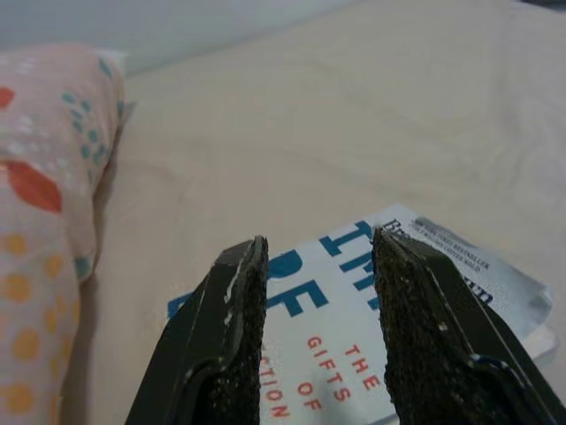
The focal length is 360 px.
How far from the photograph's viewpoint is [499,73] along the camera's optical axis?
1.417 feet

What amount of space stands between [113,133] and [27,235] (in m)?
0.291

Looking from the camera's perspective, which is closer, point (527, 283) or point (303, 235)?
point (527, 283)

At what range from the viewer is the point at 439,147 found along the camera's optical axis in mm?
340

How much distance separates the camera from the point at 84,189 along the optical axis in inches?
11.94

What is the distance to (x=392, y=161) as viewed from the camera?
0.337 meters

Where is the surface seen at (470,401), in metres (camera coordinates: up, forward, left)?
(-0.032, 0.060, -0.031)

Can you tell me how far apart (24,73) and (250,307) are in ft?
1.247

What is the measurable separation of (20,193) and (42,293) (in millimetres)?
71

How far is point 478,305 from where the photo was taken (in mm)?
68

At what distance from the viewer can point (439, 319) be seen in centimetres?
6.6

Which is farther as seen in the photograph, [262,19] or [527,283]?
[262,19]

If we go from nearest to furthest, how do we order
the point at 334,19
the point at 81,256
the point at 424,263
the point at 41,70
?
1. the point at 424,263
2. the point at 81,256
3. the point at 41,70
4. the point at 334,19

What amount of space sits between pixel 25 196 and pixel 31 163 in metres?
0.038

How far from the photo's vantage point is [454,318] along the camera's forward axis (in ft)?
0.213

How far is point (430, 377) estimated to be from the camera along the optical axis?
0.226 feet

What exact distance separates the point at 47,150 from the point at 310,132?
0.257m

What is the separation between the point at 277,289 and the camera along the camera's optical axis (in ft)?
0.790

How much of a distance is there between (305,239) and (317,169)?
102 mm

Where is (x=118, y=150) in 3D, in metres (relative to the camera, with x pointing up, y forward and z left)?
(0.083, 0.484, 0.221)

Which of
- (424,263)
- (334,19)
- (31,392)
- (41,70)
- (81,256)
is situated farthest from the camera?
(334,19)

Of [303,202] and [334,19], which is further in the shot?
[334,19]

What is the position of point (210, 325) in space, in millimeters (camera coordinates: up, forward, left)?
(-21, 68, 14)
